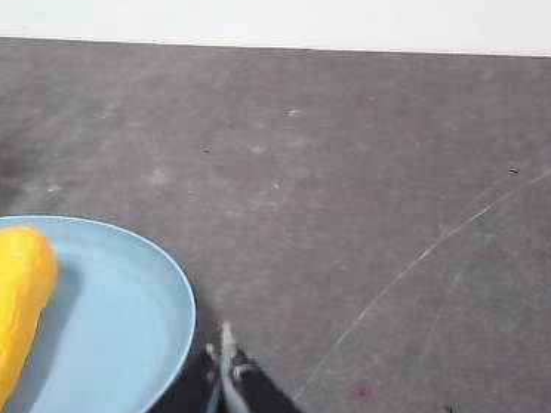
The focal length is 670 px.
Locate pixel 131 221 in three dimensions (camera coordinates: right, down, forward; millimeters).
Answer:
(-93, 9, 423)

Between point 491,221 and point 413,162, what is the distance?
91 mm

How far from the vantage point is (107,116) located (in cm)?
57.8

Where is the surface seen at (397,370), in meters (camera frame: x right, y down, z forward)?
(0.056, 0.076, 0.309)

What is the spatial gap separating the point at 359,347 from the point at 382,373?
20 millimetres

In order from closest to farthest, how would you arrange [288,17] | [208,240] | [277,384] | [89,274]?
[277,384], [89,274], [208,240], [288,17]

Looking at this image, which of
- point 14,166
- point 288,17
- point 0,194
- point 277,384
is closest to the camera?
point 277,384

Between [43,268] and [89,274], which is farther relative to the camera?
[89,274]

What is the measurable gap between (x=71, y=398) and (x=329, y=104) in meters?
0.392

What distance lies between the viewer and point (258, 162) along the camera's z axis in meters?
0.503

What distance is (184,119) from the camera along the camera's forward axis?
0.573 m

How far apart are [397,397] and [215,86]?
0.419m

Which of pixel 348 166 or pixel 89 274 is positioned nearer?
pixel 89 274

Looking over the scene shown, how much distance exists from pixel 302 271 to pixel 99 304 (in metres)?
0.114

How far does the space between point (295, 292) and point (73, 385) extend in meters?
0.128

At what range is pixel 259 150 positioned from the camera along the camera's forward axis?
1.702 feet

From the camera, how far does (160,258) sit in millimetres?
346

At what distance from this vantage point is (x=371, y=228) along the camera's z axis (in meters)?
0.419

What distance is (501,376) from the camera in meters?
0.306

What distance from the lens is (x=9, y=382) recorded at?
26.9cm

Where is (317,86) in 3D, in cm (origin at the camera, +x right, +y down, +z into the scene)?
(4.0, -11.4, 64.5)

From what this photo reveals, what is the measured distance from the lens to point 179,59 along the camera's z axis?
0.722 metres

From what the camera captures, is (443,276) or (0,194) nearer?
(443,276)
